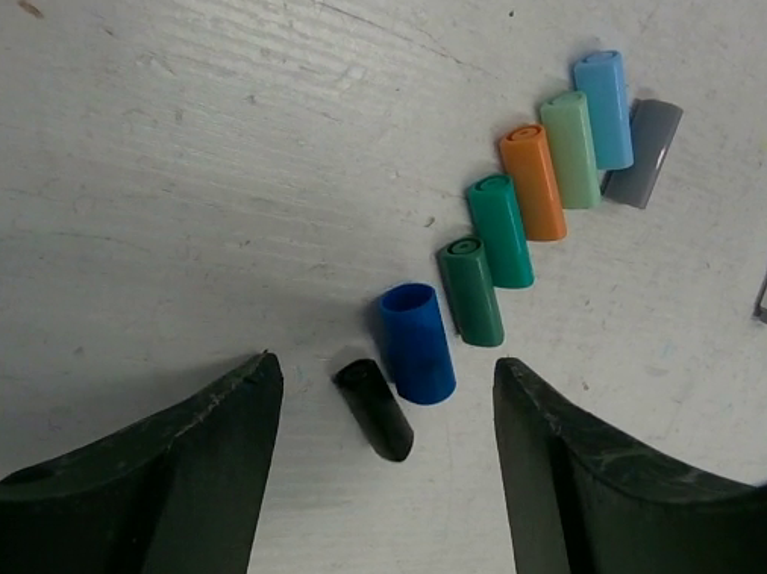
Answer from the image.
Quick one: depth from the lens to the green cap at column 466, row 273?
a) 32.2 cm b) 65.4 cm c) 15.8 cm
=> c
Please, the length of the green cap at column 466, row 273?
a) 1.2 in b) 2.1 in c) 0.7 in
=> a
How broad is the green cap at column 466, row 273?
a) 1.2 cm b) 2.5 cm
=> a
